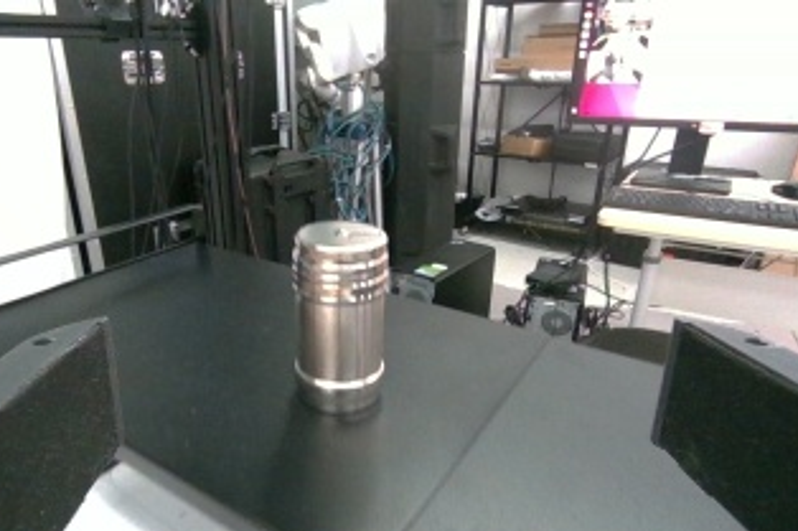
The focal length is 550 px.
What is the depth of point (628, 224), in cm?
116.2
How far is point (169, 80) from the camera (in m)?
1.888
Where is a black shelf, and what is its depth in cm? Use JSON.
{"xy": [217, 382], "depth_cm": 27.8}
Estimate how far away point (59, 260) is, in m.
1.754
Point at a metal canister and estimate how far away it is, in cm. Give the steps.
Pixel: (344, 316)
Edges: (341, 222), (341, 415)
Apparent span = 415 − 222 = 193 px
True span ≈ 8.7 cm
Depth = focal length × true span ÷ apparent span = 550 × 8.7 ÷ 193 = 24.8 cm
